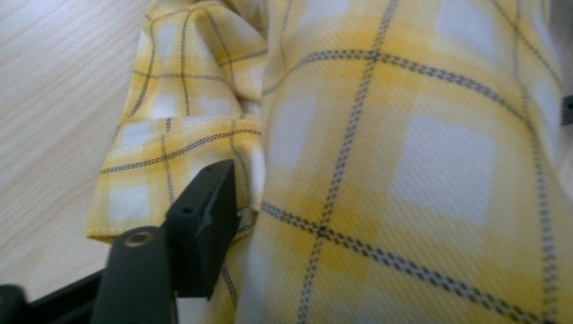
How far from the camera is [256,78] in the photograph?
13.4 centimetres

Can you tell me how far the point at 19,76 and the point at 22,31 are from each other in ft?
0.089

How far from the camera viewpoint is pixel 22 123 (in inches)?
5.37

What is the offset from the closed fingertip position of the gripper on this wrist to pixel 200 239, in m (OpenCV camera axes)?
(-0.032, 0.012, -0.039)

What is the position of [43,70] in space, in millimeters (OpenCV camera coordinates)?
(-122, -46, 146)

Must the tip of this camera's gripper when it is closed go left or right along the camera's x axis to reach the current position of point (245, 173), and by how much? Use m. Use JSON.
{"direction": "left", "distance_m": 0.025}

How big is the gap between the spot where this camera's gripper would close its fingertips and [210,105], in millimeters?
53

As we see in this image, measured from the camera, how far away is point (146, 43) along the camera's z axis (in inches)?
5.67

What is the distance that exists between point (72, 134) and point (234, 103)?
0.080m

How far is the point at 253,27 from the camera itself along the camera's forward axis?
0.140m

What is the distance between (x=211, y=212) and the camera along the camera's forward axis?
0.262ft

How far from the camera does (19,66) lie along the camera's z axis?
14.5 cm

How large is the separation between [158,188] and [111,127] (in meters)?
0.058

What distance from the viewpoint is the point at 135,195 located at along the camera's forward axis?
0.104 metres

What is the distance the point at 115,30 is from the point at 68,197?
93 mm

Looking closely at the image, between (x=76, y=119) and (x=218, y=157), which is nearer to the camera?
(x=218, y=157)

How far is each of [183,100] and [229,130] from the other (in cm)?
3.1

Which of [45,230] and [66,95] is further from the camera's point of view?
[66,95]

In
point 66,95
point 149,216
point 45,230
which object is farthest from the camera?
point 66,95

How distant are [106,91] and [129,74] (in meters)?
0.014

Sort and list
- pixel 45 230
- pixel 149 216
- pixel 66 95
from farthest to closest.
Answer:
pixel 66 95, pixel 45 230, pixel 149 216

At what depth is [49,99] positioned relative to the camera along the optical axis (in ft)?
0.465

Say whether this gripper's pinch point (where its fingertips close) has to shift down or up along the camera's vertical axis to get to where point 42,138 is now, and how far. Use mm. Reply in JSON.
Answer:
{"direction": "up", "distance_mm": 19}

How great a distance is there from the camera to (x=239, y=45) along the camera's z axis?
0.448ft

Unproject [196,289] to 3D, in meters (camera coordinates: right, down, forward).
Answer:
(-0.023, 0.033, 0.075)

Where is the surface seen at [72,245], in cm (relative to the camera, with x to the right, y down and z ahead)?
(-9.0, 3.5, 12.2)

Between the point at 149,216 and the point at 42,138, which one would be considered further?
the point at 42,138
